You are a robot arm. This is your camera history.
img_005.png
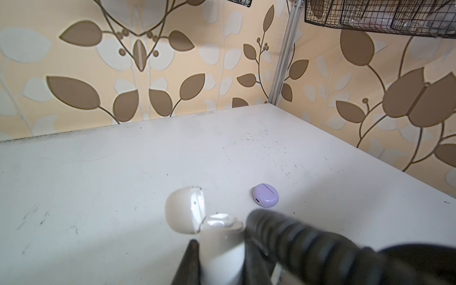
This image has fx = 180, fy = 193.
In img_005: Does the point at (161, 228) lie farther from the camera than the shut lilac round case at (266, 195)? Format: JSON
{"value": false}
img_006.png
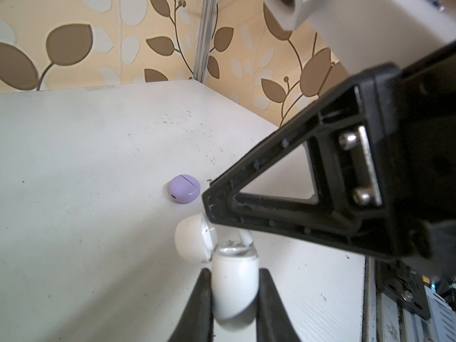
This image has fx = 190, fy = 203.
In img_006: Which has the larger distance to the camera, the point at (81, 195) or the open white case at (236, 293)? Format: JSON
{"value": "point at (81, 195)"}
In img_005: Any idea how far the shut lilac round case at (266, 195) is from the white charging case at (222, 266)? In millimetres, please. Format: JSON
{"value_mm": 293}
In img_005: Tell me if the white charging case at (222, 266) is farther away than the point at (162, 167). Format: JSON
{"value": false}
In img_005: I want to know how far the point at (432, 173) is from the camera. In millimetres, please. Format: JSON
{"value_mm": 540}
